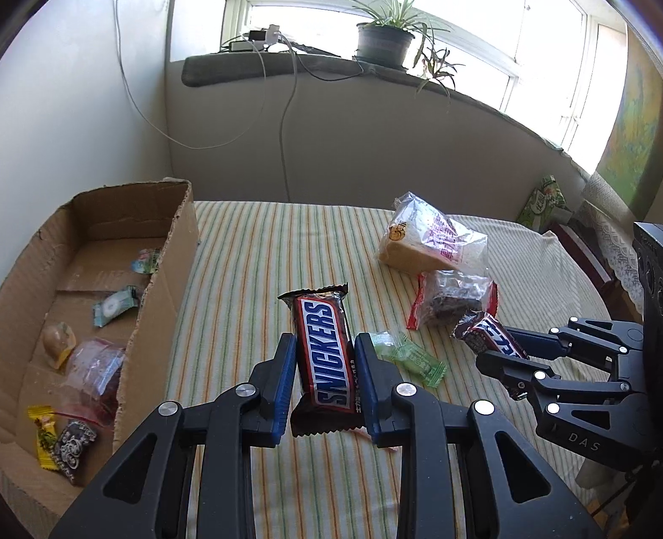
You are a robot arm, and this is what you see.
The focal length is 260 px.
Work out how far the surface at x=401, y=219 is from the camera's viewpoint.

about 24.1 centimeters

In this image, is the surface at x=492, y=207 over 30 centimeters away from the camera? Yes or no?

yes

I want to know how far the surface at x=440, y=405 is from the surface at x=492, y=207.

about 92.6 centimeters

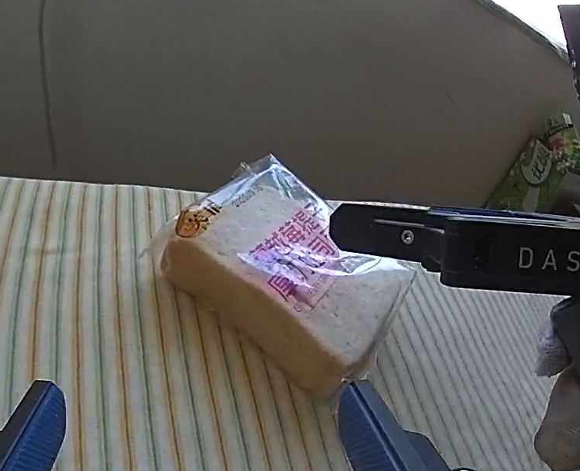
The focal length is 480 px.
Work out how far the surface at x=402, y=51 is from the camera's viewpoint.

about 67.1 centimeters

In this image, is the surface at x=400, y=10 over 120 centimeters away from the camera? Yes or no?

no

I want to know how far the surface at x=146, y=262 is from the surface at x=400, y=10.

about 56.7 centimeters

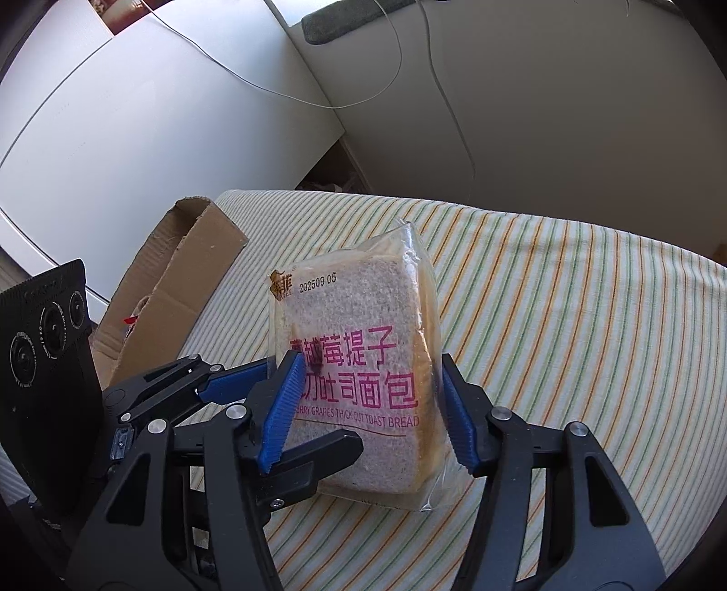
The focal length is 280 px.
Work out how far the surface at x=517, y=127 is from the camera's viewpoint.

about 37.7 centimeters

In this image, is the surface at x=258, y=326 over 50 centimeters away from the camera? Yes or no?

no

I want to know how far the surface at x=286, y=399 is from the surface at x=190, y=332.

about 22.5 centimeters

